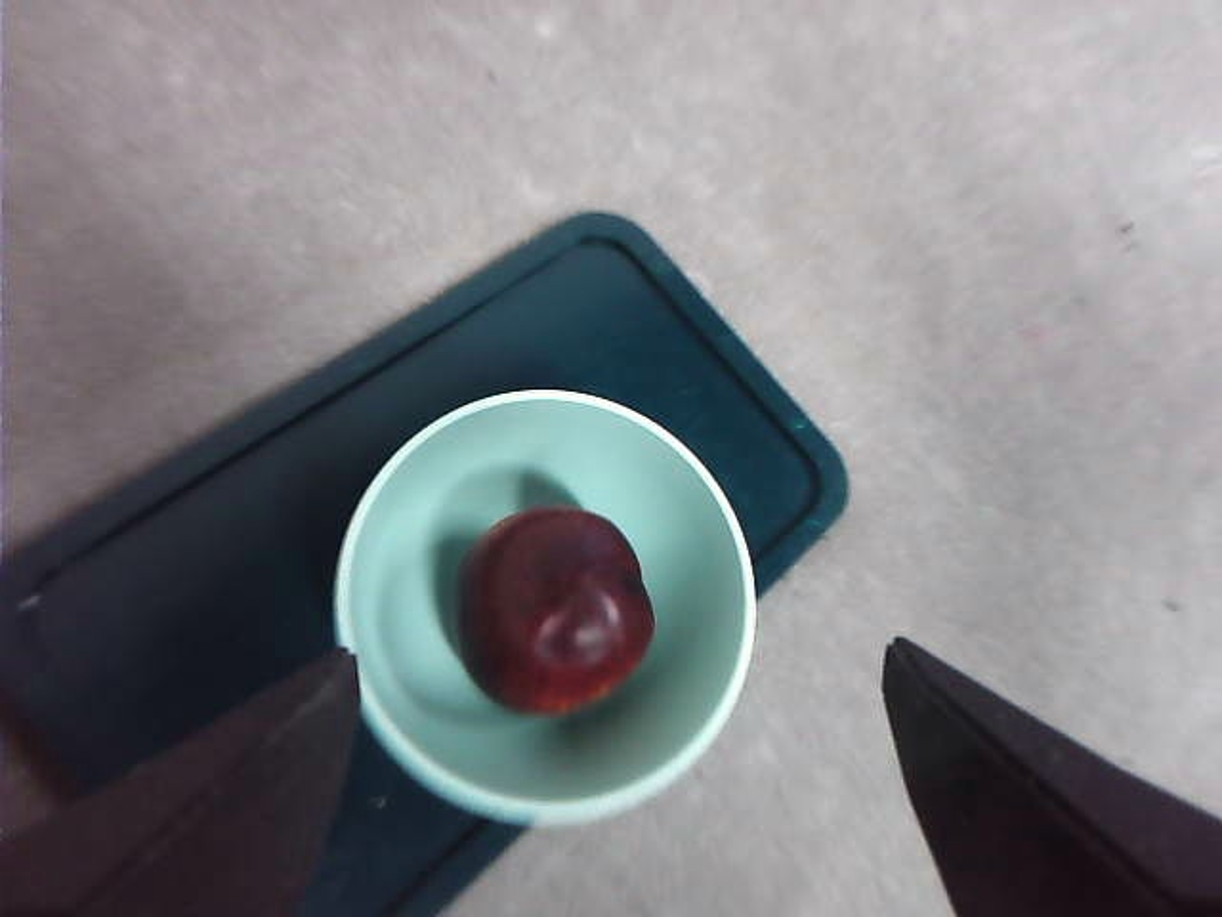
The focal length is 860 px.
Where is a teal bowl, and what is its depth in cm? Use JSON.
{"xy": [407, 520], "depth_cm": 27.3}
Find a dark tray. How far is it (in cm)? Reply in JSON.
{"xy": [182, 564], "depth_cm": 27.7}
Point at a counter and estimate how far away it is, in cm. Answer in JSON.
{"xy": [991, 268], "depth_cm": 41.8}
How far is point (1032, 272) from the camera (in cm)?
42.5
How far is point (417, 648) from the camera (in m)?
0.283
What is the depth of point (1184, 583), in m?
0.387
